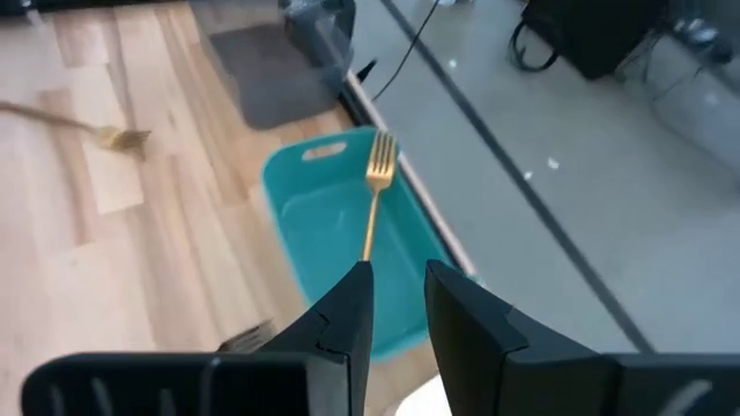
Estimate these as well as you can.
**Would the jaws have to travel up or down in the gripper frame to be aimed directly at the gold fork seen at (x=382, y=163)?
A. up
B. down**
B.

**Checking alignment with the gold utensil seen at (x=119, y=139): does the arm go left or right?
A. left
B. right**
A.

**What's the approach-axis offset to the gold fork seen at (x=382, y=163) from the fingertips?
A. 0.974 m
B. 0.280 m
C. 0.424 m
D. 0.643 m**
B.

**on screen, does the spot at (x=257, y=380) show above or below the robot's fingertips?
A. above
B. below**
B.

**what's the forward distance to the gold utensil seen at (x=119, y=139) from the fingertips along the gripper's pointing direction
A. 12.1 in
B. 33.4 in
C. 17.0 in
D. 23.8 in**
A.

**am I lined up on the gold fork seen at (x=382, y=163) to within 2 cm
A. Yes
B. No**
B.

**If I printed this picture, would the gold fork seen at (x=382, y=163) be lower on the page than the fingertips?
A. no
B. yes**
A.

